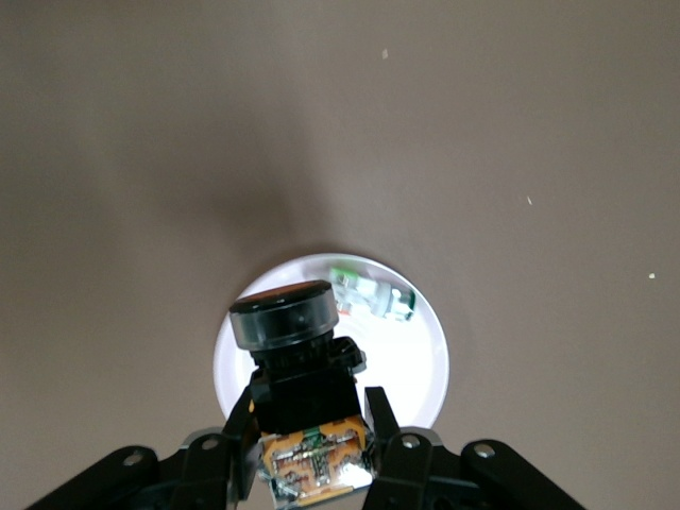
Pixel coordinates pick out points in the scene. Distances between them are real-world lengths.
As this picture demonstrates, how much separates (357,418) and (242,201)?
0.771 feet

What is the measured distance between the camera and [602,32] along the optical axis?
1.090 ft

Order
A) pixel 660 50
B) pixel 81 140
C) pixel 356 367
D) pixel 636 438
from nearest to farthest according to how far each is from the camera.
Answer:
pixel 356 367 < pixel 81 140 < pixel 660 50 < pixel 636 438

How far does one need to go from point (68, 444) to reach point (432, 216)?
0.35m

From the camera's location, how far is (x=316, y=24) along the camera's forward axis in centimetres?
31.9

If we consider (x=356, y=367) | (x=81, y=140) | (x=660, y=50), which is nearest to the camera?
(x=356, y=367)

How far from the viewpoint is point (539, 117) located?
33.5 cm

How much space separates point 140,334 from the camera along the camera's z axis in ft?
1.08

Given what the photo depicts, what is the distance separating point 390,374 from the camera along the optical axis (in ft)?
1.12

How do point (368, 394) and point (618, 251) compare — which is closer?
point (368, 394)

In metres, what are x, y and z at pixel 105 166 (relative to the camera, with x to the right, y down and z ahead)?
(-0.185, -0.071, 0.318)

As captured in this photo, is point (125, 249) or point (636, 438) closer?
point (125, 249)

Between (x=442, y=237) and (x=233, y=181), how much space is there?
0.574 ft

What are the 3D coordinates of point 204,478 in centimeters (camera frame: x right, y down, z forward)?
(-3.3, 5.3, 9.6)

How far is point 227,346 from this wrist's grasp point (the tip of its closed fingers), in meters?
0.18

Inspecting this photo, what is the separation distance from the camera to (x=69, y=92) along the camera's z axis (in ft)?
1.02

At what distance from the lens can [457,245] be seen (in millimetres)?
340

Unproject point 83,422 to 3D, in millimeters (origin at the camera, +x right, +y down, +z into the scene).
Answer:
(-212, 136, 334)

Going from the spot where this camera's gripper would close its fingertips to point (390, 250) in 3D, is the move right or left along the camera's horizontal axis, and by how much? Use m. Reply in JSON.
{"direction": "right", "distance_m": 0.050}

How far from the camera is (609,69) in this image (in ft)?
1.10

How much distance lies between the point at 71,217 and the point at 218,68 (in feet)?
0.54

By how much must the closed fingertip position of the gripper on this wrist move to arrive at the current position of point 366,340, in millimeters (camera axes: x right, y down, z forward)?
(30, 9, 174)

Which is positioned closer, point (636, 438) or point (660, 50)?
point (660, 50)

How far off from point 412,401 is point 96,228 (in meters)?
0.29

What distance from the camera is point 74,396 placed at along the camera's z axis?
332mm

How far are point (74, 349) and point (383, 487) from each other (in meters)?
0.33

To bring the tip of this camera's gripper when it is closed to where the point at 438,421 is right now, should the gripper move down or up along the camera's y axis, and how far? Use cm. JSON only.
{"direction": "down", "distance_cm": 8.2}
